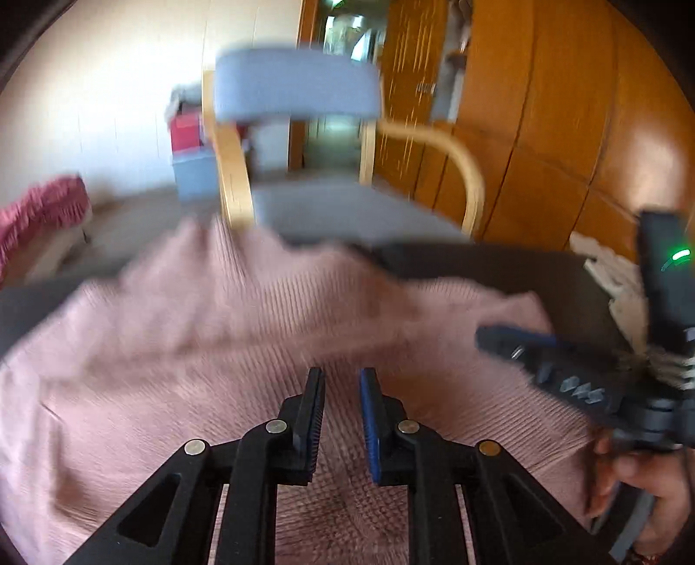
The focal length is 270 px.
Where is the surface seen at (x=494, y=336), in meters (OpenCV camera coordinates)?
(0.106, 0.023, 0.165)

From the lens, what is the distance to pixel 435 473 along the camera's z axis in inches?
2.14

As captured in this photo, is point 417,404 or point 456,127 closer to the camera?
point 417,404

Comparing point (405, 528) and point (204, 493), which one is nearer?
point (204, 493)

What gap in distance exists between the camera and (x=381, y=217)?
548 mm

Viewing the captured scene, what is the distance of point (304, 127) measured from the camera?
193.7cm

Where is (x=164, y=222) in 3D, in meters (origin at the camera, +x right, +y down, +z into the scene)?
(-1.093, -0.500, 1.354)

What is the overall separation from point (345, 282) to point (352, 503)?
15.0cm

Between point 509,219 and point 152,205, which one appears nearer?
point 509,219

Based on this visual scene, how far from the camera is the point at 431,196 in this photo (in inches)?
59.10

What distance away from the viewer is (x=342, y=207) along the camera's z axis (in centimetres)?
55.8

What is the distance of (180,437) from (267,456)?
88mm

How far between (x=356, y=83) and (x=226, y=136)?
517mm

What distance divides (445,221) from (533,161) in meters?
0.683

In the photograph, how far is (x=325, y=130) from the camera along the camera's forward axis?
8.337ft

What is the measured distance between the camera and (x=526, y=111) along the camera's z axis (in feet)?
2.281

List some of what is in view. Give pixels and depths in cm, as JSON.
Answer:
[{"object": "pink knitted sweater", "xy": [196, 348], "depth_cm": 15.4}]

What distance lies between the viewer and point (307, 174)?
2135mm
